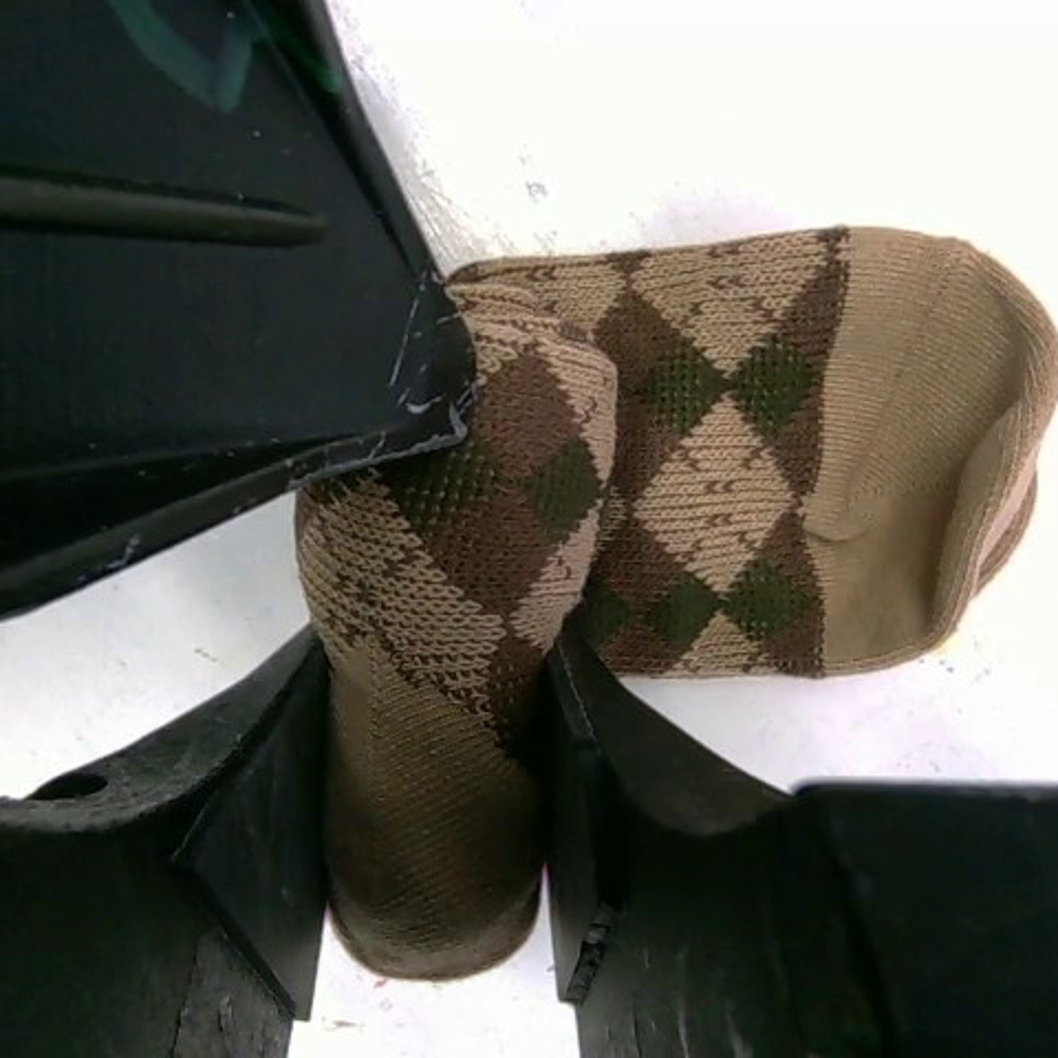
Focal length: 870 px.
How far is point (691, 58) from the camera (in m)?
0.15
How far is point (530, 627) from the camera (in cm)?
11.2
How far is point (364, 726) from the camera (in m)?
0.11
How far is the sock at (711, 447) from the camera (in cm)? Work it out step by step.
Actual size ≈ 11.7 cm
Opposite edges: (333, 720), (980, 254)
Size in pixels = √((980 − 333)² + (720 − 254)²) = 797 px
Distance from the camera = focal length × actual size ÷ size in pixels = 870 × 11.7 ÷ 797 = 12.8 cm
